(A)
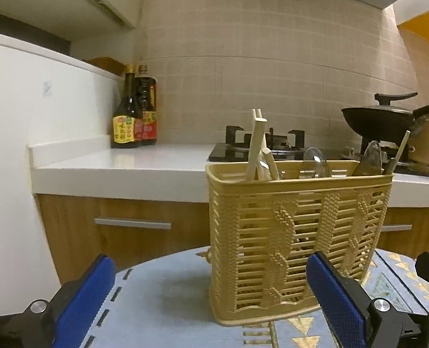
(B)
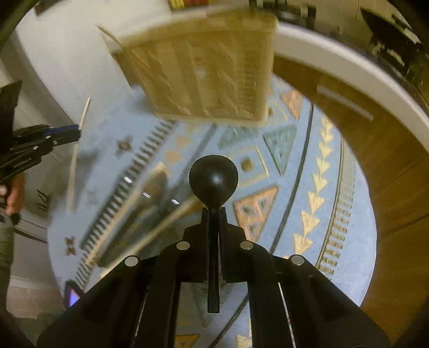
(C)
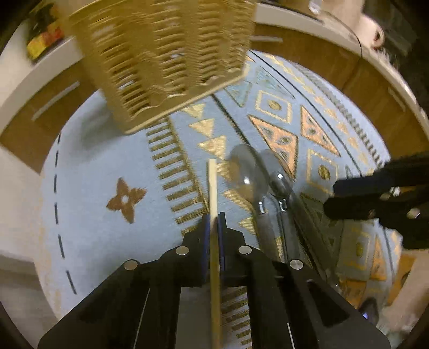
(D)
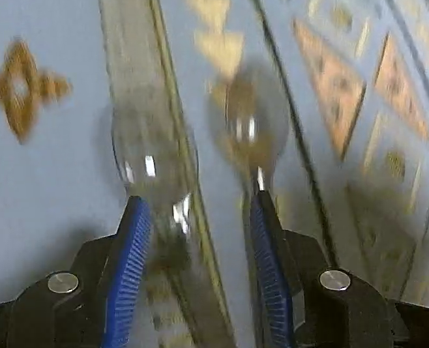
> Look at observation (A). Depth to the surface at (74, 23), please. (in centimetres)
66.7 cm
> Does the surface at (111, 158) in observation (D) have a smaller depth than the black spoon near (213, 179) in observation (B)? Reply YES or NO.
NO
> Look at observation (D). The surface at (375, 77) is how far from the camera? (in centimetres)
23.5 cm
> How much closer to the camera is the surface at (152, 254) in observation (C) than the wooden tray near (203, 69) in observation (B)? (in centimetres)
3.0 cm
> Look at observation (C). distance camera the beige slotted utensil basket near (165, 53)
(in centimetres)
10.8 cm
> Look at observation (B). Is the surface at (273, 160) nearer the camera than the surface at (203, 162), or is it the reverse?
the surface at (203, 162)
